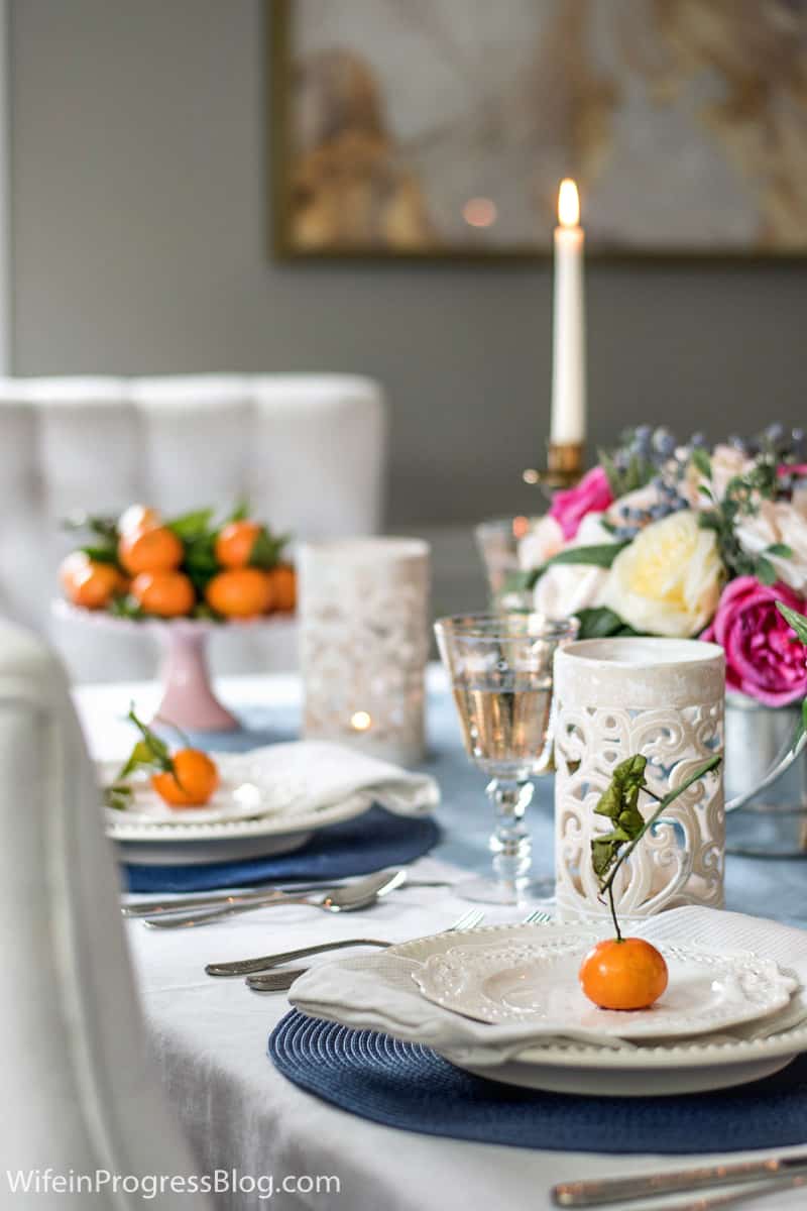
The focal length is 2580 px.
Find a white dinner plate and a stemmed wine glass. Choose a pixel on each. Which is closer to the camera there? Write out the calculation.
White dinner plate: pixel (565, 1003), depth ≈ 151.7 cm
Stemmed wine glass: pixel (504, 727), depth ≈ 186.7 cm
Depths: 151.7 < 186.7
Answer: white dinner plate
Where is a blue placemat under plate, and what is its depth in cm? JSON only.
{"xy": [310, 860], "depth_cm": 193.5}
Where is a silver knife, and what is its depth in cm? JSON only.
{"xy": [247, 896], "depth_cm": 183.3}
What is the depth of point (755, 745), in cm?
205.4
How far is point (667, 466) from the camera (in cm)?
208.3
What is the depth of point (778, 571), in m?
1.94
